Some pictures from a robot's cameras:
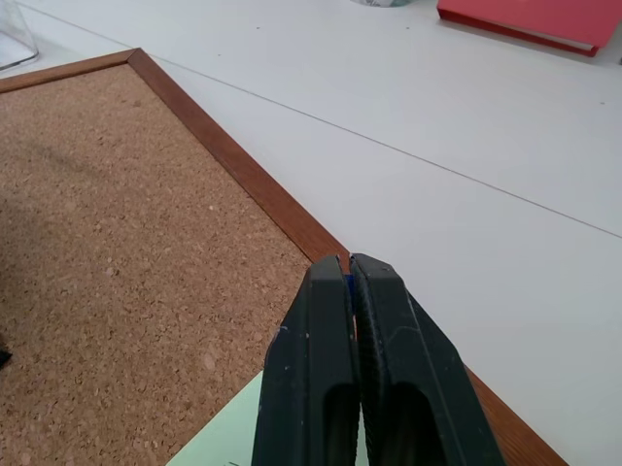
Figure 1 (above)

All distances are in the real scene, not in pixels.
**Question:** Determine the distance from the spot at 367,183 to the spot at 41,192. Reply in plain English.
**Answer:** The straight-line distance between the spot at 367,183 and the spot at 41,192 is 18.7 centimetres.

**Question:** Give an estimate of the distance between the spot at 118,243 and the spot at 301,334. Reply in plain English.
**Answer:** The spot at 301,334 lies at a distance from the spot at 118,243 of about 15.0 centimetres.

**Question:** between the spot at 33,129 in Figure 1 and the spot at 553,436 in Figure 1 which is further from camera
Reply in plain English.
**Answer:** Comparing the spot at 33,129 in Figure 1 with the spot at 553,436 in Figure 1, the object at greater depth is the spot at 33,129 in Figure 1.

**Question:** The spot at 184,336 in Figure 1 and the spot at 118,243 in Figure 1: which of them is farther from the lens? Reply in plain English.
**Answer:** Depth comparison of the spot at 184,336 in Figure 1 and the spot at 118,243 in Figure 1: the farther is the spot at 118,243 in Figure 1.

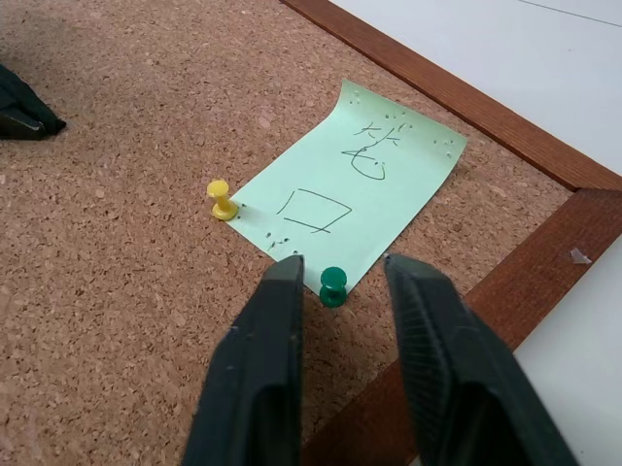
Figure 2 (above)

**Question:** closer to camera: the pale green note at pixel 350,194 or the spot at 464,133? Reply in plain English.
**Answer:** Comparing how far the pale green note at pixel 350,194 and the spot at 464,133 are from the camera, the nearer is the pale green note at pixel 350,194.

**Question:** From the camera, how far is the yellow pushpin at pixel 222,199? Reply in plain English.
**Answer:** The estimated depth of the yellow pushpin at pixel 222,199 from the camera is 11.5 centimetres.

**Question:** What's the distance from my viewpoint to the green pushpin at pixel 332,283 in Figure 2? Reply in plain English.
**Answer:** The green pushpin at pixel 332,283 in Figure 2 is at a depth of 10.1 centimetres.

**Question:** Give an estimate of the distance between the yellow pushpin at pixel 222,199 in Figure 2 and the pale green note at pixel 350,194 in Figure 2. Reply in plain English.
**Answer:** The Euclidean distance from the yellow pushpin at pixel 222,199 in Figure 2 to the pale green note at pixel 350,194 in Figure 2 measures 4.3 centimetres.

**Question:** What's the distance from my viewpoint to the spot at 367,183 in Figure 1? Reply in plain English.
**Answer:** From where the picture was taken, the spot at 367,183 in Figure 1 is about 23.5 centimetres away.

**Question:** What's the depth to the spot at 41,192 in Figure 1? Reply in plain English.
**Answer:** Along the camera's viewing axis, the spot at 41,192 in Figure 1 is 20.7 centimetres out.

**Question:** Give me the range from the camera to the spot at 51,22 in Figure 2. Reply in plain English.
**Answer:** Seen from the camera, the spot at 51,22 in Figure 2 lies at a depth of 18.8 centimetres.

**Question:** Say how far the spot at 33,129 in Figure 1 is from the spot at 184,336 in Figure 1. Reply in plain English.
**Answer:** The segment joining the spot at 33,129 in Figure 1 and the spot at 184,336 in Figure 1 has a length of 19.2 centimetres.

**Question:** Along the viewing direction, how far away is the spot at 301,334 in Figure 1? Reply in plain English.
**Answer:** Relative to the camera, the spot at 301,334 in Figure 1 sits at a depth of 6.8 centimetres.

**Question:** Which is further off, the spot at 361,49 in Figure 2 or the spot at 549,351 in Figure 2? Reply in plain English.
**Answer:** Of the two, the spot at 361,49 in Figure 2 and the spot at 549,351 in Figure 2, the farther is the spot at 361,49 in Figure 2.

